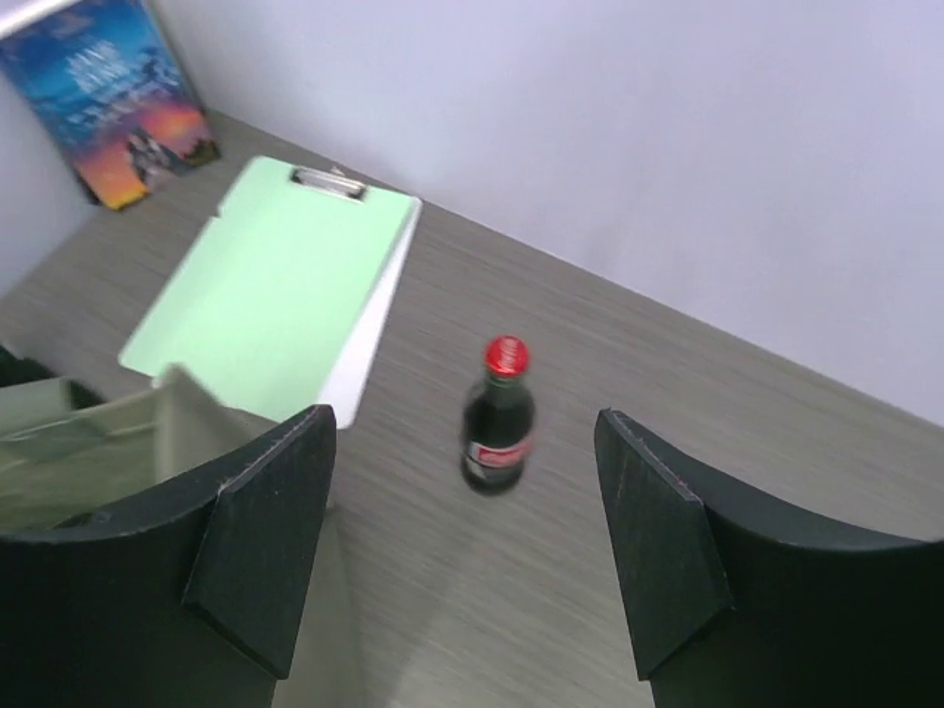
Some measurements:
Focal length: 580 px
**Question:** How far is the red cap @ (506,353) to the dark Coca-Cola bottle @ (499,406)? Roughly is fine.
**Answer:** About 5 centimeters

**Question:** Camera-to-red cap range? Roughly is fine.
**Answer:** About 34 centimeters

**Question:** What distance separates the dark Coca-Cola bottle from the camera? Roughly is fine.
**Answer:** About 38 centimeters

